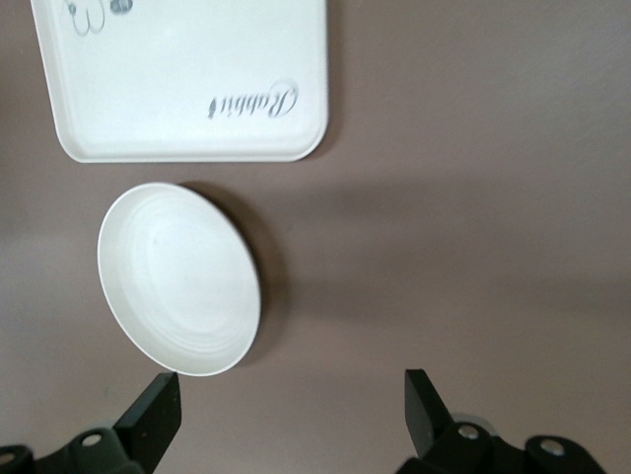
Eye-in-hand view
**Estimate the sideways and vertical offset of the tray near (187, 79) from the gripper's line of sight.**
0.102 m left, 0.179 m up

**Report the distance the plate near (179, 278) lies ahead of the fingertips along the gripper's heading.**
0.235 m

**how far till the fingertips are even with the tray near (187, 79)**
0.194 m

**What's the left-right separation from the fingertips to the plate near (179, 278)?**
0.131 m left

